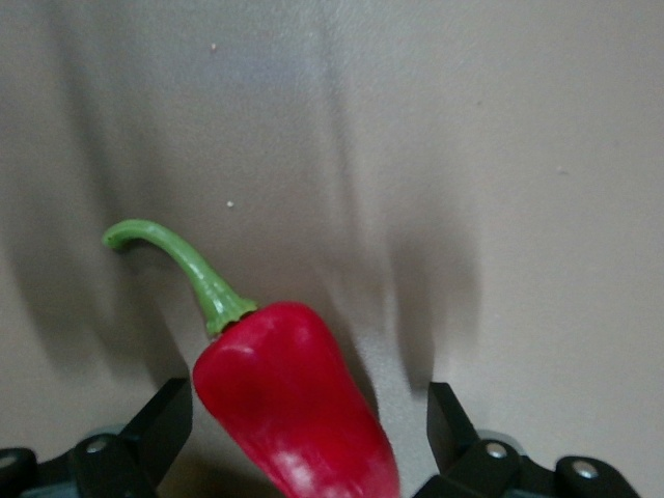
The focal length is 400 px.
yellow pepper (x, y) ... not found
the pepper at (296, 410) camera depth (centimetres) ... 11.5
